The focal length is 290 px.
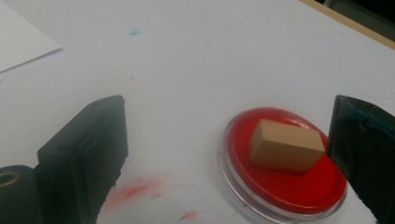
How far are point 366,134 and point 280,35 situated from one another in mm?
259

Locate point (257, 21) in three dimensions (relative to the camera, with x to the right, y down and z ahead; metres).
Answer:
(0.069, -0.104, 0.326)

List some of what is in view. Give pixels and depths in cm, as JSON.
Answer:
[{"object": "small tan wooden block", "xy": [285, 145], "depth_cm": 14.8}]

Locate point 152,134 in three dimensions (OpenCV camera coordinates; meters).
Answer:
(-0.027, 0.014, 0.180)

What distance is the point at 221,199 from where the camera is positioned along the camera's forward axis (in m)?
0.160

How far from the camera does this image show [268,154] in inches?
6.04

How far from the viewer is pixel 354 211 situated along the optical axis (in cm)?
17.6

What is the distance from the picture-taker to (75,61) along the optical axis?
20.7cm

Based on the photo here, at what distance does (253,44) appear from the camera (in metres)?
0.289

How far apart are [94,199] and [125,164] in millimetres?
87

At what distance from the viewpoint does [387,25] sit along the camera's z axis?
1.370 m

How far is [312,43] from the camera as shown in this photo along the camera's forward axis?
324 mm

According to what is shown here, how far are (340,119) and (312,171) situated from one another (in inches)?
3.48

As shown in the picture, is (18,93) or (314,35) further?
(314,35)

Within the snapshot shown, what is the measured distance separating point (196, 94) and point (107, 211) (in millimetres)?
105

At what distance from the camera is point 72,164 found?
0.065m

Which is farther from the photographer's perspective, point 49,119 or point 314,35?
point 314,35

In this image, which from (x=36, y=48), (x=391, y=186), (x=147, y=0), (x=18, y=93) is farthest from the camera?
(x=147, y=0)
